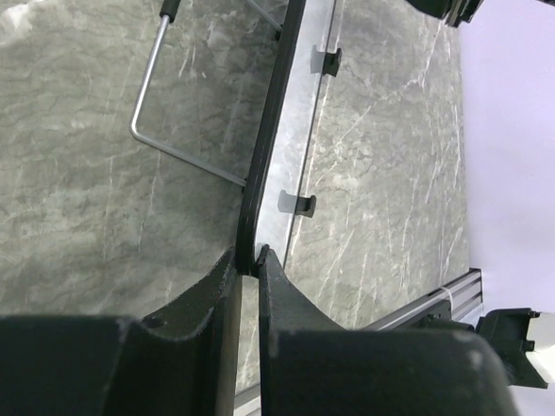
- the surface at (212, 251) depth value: 0.28 metres
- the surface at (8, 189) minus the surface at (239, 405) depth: -0.11 metres
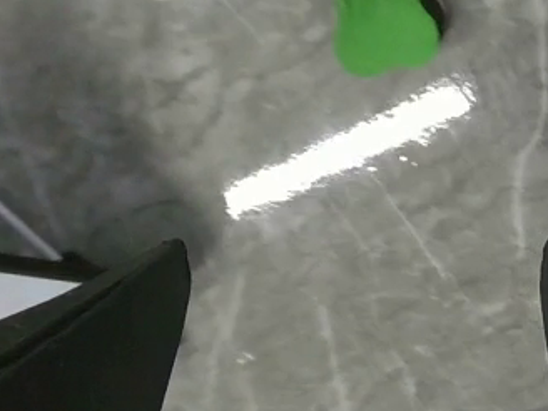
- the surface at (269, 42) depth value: 0.25 metres
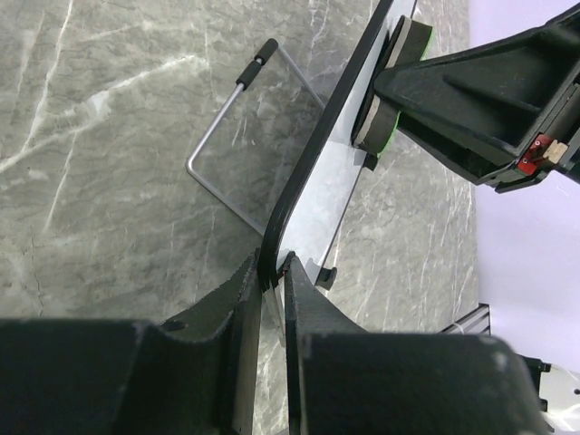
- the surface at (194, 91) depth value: 0.26 metres
